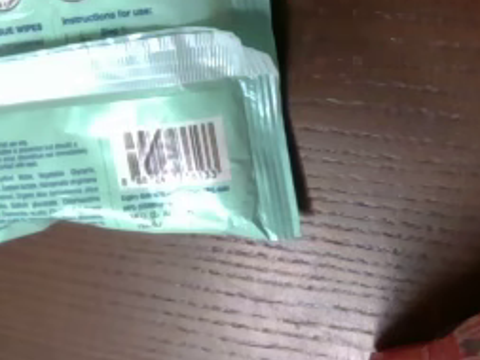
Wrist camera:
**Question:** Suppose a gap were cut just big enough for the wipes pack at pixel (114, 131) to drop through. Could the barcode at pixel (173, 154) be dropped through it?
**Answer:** Yes

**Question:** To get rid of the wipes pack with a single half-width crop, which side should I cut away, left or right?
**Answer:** Left

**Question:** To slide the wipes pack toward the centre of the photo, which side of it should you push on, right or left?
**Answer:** Left

